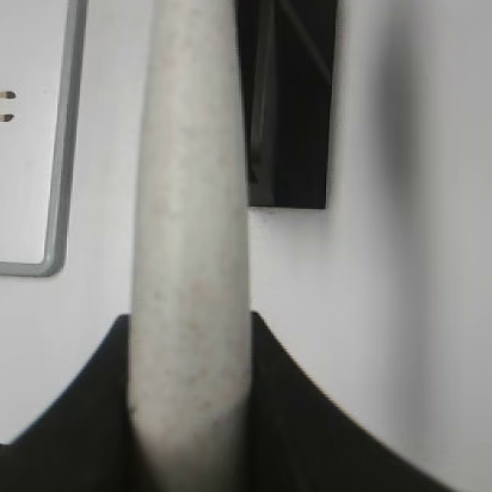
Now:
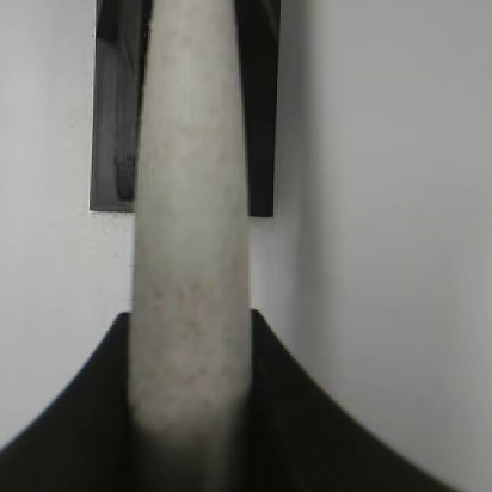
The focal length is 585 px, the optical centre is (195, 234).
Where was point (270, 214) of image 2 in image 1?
[324, 206]
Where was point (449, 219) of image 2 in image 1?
[464, 210]
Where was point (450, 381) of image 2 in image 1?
[467, 334]
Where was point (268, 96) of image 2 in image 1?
[325, 123]
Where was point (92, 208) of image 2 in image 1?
hidden
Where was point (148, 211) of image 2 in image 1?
moved
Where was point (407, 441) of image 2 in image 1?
[433, 379]
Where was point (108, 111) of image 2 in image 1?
hidden
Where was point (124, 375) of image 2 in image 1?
on the gripper
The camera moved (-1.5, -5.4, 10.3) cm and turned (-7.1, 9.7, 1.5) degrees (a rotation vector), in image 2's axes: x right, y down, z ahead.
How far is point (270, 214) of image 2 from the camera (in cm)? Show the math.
In image 1: (324, 206)
Lens distortion: small
Without the rotation = (324, 206) rotated by (7.1, -9.7, -1.5) degrees = (222, 132)
Disparity in y = 132 − 214 = -82 px
Pixels from centre = 132 − 234 = -102 px
Depth = (focal length × move down − pixels from centre × move ahead) ÷ disparity = (585 × (-5.4) − (-102) × 10.3) ÷ (-82) = (-3159 − (-1050.6)) ÷ (-82) = -2108.4 ÷ (-82) = 25.7 cm
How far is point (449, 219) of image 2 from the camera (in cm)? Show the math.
In image 1: (464, 210)
Lens distortion: small
Without the rotation = (464, 210) rotated by (7.1, -9.7, -1.5) degrees = (353, 135)
Disparity in x = 353 − 449 = -96 px
Pixels from centre = 353 − 195 = 158 px
Depth = (focal length × move right − pixels from centre × move ahead) ÷ disparity = (585 × (-1.5) − 158 × 10.3) ÷ (-96) = (-877.5 − 1627.4) ÷ (-96) = -2504.9 ÷ (-96) = 26.1 cm
